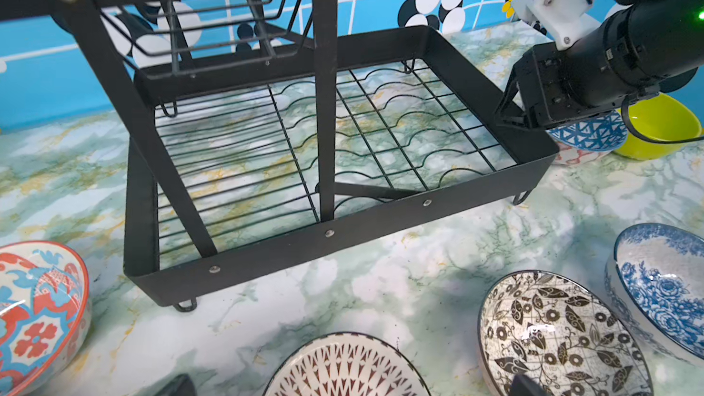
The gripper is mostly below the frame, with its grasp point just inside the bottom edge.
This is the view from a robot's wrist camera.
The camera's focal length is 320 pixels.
Q: Would moving the gripper 23 cm in its pointing direction leave it still before the blue-and-white floral bowl located at (690, 301)?
1: No 2: Yes
A: 1: No
Q: For the next grasp on the blue-and-white floral bowl located at (690, 301), shift left or shift right?
1: right 2: left
A: 1: right
